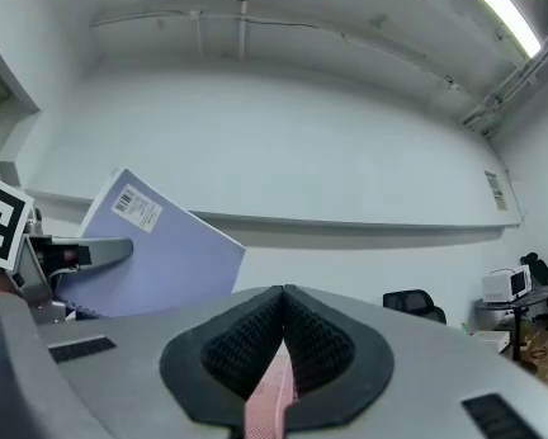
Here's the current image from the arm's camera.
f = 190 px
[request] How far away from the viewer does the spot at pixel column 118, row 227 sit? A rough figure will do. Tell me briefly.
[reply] 0.2 m from the camera.
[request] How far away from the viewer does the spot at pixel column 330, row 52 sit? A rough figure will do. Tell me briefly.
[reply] 1.4 m from the camera.
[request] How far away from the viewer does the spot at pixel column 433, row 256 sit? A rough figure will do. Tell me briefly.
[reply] 1.4 m from the camera.
